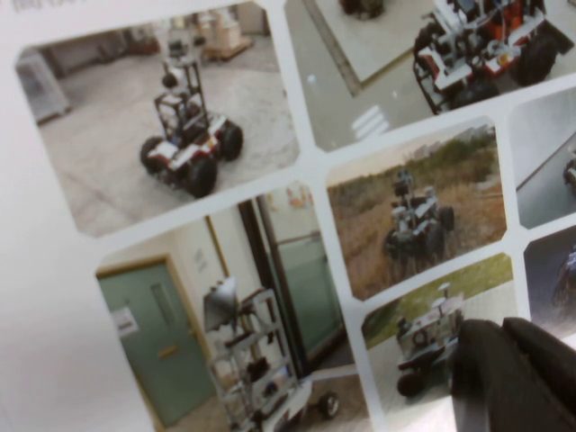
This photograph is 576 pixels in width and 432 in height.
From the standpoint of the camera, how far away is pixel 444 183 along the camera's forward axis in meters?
0.115

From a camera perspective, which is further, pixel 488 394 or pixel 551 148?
pixel 551 148

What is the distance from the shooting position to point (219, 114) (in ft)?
0.308

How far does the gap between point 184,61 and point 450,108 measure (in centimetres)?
5.5

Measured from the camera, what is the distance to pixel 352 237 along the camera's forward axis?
0.108 metres

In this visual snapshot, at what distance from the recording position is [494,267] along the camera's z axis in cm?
12.5

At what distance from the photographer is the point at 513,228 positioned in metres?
0.124

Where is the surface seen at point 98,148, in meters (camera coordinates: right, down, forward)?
(-0.030, -0.012, 0.087)

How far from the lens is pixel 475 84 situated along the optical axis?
113mm

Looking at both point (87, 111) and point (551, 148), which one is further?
point (551, 148)

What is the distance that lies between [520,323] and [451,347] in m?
0.020

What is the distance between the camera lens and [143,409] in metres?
0.093

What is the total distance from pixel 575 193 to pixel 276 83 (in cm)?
7.8

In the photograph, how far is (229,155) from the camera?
0.312 feet

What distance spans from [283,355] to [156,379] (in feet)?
0.079

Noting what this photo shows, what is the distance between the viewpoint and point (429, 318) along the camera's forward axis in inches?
4.71

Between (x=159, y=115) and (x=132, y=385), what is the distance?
4.5cm

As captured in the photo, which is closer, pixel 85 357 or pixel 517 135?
pixel 85 357

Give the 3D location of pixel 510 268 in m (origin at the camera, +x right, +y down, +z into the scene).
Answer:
(0.052, 0.011, 0.127)

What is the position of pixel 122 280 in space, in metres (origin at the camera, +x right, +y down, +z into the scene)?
(-0.027, 0.009, 0.090)

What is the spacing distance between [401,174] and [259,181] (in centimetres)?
3.1
